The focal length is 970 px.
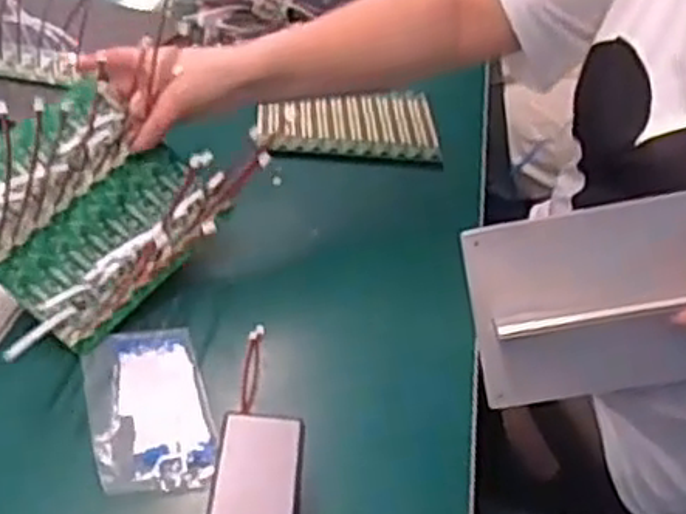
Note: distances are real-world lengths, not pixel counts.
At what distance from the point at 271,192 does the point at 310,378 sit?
10.00 inches

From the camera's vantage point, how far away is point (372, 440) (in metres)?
0.665

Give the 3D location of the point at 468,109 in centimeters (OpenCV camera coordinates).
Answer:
(13.3, -15.7, 105.9)

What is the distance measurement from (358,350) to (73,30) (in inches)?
19.93

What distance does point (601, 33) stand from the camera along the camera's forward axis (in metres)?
0.847

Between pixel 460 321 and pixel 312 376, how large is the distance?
0.399ft

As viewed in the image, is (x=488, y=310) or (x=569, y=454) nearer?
(x=488, y=310)

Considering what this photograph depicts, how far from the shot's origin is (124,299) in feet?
2.345

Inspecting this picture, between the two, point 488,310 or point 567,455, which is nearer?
point 488,310

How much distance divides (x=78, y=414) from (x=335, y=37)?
380 millimetres

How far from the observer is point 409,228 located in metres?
0.857

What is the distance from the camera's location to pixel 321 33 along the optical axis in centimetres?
81.0

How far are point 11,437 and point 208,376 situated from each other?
0.143 metres

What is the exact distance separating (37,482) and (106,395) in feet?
0.308

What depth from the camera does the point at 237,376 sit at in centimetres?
68.6

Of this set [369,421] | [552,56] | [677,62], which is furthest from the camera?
[552,56]

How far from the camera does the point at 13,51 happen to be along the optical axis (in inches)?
39.89

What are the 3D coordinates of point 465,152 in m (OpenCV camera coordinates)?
(0.121, -0.103, 0.985)

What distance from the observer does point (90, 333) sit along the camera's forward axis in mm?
688

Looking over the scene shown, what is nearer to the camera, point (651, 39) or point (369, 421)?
point (369, 421)

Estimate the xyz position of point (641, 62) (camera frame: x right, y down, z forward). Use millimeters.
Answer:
(240, -156, 806)

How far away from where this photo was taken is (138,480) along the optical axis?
0.589 metres

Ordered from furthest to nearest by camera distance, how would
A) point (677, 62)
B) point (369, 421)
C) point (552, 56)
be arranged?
point (552, 56)
point (677, 62)
point (369, 421)
